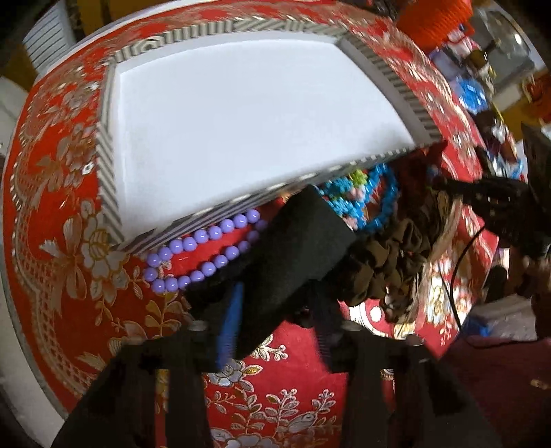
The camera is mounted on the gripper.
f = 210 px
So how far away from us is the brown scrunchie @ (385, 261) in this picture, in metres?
Close to 0.125 m.
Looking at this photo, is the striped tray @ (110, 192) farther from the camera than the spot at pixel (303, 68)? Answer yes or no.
No
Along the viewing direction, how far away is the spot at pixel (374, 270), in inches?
5.1 in.
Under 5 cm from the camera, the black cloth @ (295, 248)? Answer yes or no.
No
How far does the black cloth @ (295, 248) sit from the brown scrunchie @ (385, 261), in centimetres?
Roughly 6.3 cm.
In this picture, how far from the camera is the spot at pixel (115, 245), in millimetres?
Approximately 90 mm.
